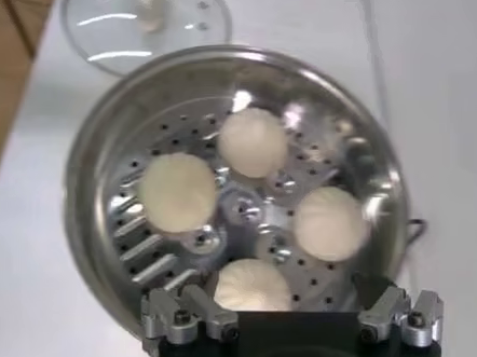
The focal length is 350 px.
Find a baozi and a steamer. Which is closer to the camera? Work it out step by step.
Baozi: at (253, 141), depth: about 36.3 cm
Steamer: at (95, 158), depth: about 31.6 cm
Comparison: 31.6 < 36.3
Answer: steamer
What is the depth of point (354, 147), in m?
0.38
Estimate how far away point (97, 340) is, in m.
0.42
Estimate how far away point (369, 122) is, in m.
0.35
